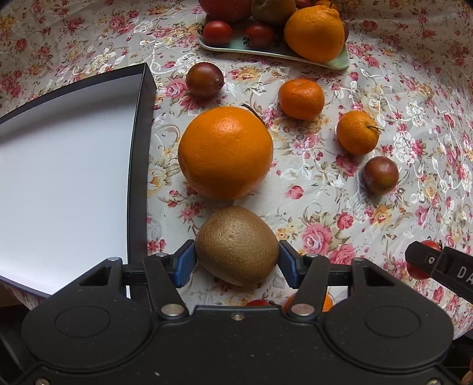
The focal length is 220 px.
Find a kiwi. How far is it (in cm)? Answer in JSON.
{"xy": [237, 246], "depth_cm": 12.7}
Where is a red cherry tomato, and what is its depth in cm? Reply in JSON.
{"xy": [217, 32], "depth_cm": 19.4}
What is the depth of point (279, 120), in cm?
19.6
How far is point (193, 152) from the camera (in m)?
0.132
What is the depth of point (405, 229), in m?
0.175
